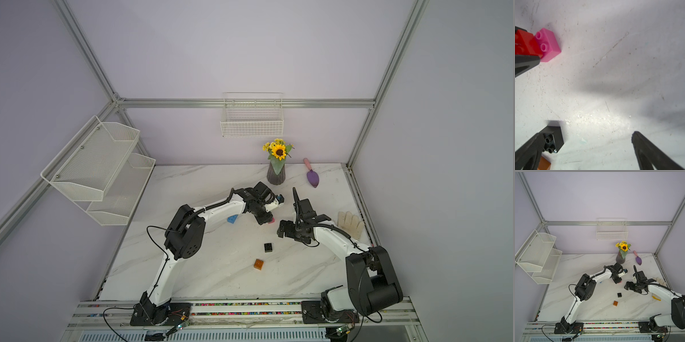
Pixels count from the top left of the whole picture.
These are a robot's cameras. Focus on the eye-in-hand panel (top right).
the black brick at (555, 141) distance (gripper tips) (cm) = 8.3
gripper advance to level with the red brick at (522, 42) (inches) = 2.1
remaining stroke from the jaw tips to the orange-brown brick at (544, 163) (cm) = 3.8
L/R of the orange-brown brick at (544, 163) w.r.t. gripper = left
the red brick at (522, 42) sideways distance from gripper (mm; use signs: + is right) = -74
